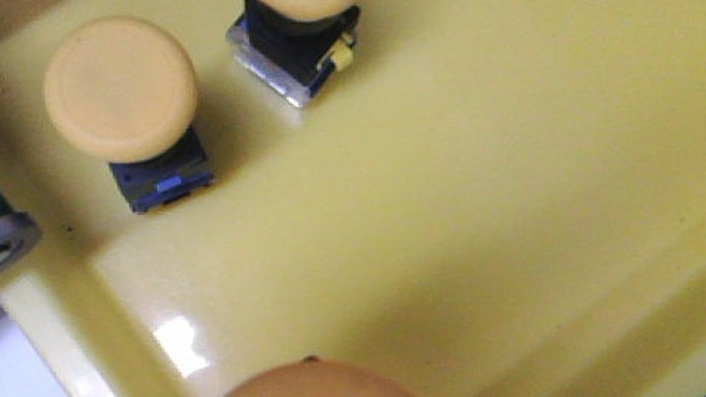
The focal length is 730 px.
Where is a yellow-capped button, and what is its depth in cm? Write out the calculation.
Pixel: (122, 92)
Opposite edges: (53, 55), (190, 124)
Span in pixels = sqrt((190 - 53)**2 + (124 - 55)**2) = 153 px
True span ~ 3.7 cm
Depth = focal length * true span / span in pixels = 730 * 3.7 / 153 = 17.7 cm
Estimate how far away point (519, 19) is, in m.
0.278
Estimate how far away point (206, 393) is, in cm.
25.0
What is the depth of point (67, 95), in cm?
18.3
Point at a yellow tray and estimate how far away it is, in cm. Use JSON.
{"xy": [519, 215], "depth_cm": 26.7}
